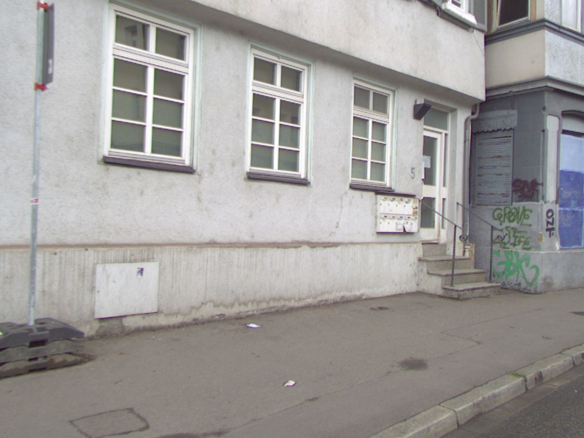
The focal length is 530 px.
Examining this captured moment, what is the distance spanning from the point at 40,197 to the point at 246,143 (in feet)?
8.83

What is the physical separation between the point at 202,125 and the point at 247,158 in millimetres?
751

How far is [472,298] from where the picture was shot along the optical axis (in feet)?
28.7

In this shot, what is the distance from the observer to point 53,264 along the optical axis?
4.90 m

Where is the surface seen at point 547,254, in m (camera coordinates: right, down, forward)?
(4.77, 0.63, 10.14)

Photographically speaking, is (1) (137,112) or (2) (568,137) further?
(2) (568,137)

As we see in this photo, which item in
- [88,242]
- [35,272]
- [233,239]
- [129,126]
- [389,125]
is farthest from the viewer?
[389,125]

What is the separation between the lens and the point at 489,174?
11244 millimetres

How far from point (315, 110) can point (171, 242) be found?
2.98 m

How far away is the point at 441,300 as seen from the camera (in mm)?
8498

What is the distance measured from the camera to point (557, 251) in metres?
10.3

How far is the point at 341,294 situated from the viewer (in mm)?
7943

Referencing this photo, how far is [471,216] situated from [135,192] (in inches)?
308

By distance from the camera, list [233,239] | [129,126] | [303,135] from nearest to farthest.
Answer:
[129,126], [233,239], [303,135]

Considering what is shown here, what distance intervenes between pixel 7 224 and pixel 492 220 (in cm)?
931

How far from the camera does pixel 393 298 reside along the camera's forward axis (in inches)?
335

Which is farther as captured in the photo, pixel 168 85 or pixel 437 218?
pixel 437 218

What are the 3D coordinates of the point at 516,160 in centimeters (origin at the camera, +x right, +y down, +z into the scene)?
(446, -113, 1076)

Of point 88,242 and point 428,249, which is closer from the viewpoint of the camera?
point 88,242

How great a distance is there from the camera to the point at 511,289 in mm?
10419

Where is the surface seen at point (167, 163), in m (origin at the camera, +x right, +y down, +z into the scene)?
(-1.44, -0.61, 5.96)

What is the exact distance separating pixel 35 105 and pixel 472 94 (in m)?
8.09

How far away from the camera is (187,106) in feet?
20.4
